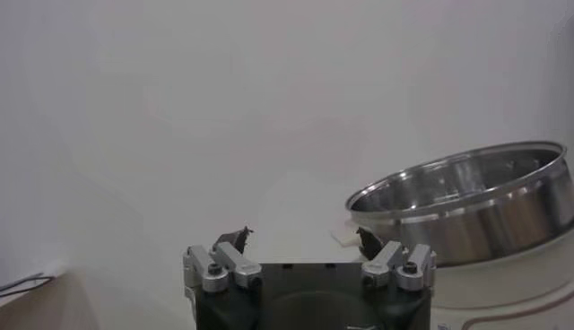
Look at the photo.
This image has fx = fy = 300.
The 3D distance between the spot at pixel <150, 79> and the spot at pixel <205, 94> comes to 12.9 centimeters.
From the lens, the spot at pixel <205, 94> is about 68.5 centimeters away.
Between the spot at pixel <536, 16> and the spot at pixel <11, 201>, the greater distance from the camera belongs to the spot at pixel <536, 16>.
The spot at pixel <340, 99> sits 72.8 centimeters from the camera.
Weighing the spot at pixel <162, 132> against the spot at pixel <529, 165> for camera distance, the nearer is the spot at pixel <529, 165>.
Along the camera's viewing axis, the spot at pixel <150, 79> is 67.1 centimeters out.
